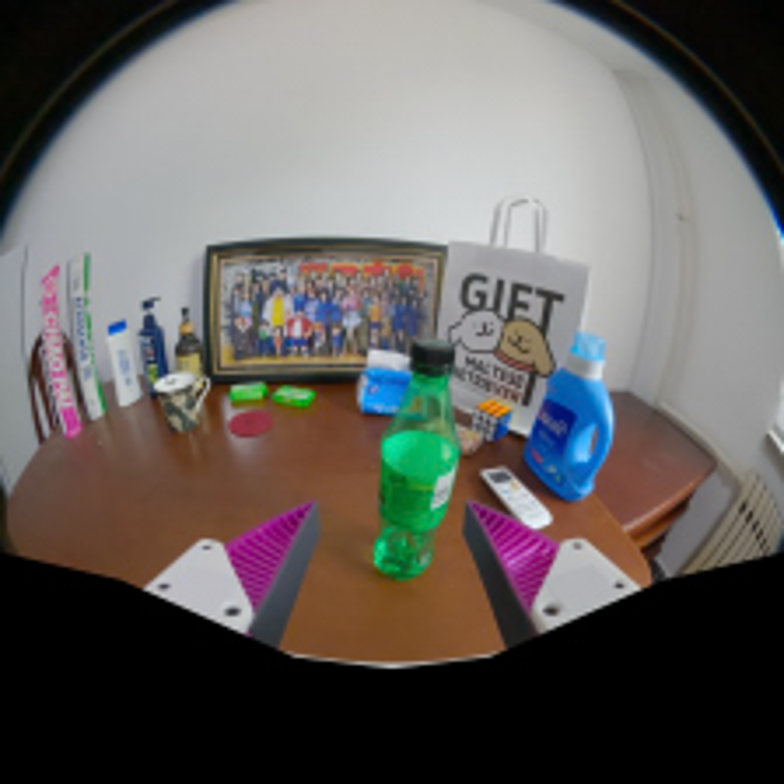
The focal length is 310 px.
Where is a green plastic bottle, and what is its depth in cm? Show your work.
Position in the image: (421, 446)
Endpoints: (381, 457), (455, 462)
Size in pixels = sqrt((455 - 381)**2 + (462 - 457)**2) = 74 px
Actual size ~ 5.5 cm
Depth = focal length * actual size / size in pixels = 310 * 5.5 / 74 = 23.0 cm
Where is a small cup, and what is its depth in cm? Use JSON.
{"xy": [180, 397], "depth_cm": 46.0}
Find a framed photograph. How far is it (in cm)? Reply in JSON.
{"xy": [274, 309], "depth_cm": 68.0}
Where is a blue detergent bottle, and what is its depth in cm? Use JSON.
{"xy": [568, 439], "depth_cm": 39.4}
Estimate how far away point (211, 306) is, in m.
0.63
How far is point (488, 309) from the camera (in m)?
0.56
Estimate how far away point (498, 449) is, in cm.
52.8
